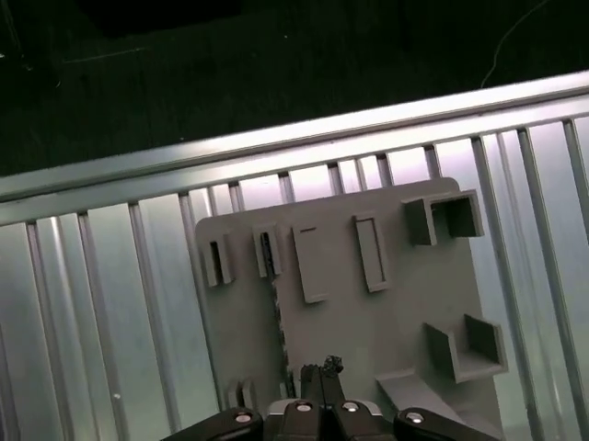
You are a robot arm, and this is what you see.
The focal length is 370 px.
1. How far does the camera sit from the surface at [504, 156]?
about 29.5 centimeters
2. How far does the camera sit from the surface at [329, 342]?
about 27.6 centimeters
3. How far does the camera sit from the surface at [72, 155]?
about 108.6 centimeters
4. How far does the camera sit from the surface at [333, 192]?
about 28.8 centimeters
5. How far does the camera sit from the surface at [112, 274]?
about 27.7 centimeters
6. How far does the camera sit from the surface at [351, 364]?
about 27.7 centimeters
